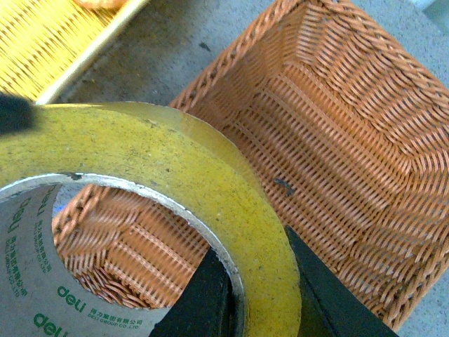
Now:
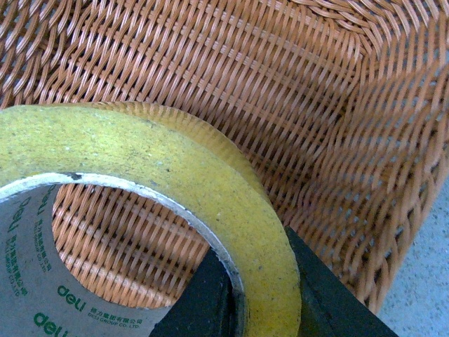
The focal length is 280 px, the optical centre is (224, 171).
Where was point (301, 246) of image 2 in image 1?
on the gripper
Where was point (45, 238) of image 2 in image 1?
on the gripper
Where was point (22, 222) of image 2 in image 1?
on the gripper
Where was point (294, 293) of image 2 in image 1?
on the gripper
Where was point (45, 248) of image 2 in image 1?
on the gripper
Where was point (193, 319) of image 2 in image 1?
on the gripper
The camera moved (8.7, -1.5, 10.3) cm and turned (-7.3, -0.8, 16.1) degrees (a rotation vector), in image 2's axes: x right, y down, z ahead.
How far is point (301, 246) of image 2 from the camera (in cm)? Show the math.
In image 1: it moves with the camera, so can't triangulate
Estimated depth ≈ 8.2 cm
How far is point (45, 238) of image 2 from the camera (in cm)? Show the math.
In image 1: it moves with the camera, so can't triangulate
Estimated depth ≈ 10.6 cm
